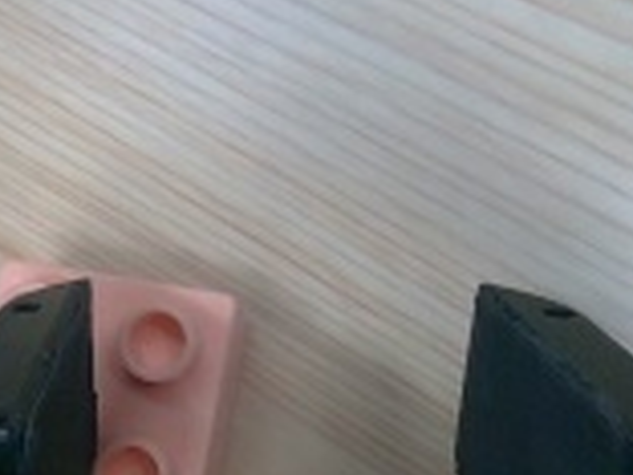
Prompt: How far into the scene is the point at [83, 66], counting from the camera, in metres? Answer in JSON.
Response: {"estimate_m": 0.137}

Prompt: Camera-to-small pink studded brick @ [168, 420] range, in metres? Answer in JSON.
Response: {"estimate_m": 0.098}

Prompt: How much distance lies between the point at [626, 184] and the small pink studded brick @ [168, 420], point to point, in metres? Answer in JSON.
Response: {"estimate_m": 0.074}

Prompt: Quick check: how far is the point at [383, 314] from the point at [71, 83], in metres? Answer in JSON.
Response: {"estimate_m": 0.060}

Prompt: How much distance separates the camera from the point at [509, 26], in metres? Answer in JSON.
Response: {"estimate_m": 0.137}

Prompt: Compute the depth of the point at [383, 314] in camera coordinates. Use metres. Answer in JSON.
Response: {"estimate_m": 0.127}

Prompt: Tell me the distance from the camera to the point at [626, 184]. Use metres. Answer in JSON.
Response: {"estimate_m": 0.131}

